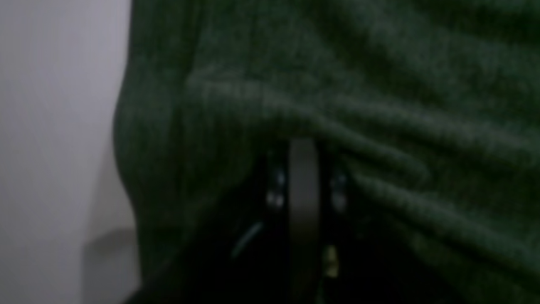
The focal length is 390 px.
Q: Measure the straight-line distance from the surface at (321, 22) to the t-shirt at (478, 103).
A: 6.5 centimeters
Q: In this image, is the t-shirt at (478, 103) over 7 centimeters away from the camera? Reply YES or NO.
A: YES
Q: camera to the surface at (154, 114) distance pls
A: 14.3 centimeters
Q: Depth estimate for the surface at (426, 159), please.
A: 13.6 centimeters
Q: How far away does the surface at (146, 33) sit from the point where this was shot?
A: 15.1 centimeters
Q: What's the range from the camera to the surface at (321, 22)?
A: 14.7 centimeters
